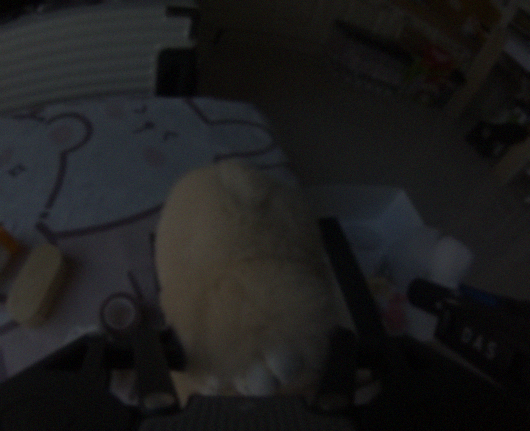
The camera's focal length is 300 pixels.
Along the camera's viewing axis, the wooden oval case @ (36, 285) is 22.5 cm out.
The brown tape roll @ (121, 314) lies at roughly 24.4 cm from the camera.
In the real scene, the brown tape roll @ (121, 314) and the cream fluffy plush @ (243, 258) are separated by 20.5 cm, point to point.
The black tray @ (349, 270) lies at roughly 30.3 cm from the camera.
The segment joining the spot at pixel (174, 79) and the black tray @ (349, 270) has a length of 44.3 cm.
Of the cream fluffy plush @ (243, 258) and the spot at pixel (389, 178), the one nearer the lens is the cream fluffy plush @ (243, 258).
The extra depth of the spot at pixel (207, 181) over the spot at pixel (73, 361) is 4.9 cm.
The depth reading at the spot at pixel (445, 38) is 132.8 cm.
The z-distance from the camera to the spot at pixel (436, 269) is 16.5 cm.
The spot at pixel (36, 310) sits 21.1 cm from the camera.
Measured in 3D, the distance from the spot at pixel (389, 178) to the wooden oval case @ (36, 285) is 88.8 cm.
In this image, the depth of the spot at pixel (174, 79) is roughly 48.7 cm.
